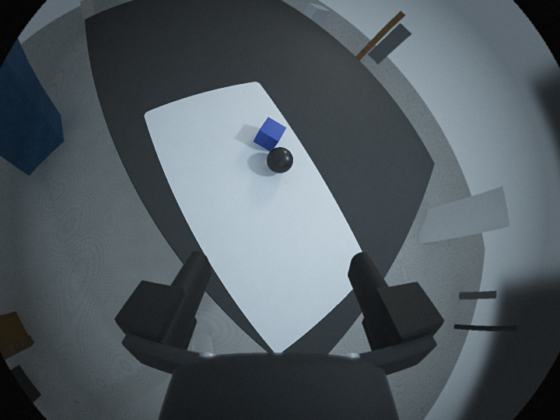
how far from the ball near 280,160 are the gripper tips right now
20 centimeters
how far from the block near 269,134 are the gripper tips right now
23 centimeters
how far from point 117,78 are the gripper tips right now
44 centimeters
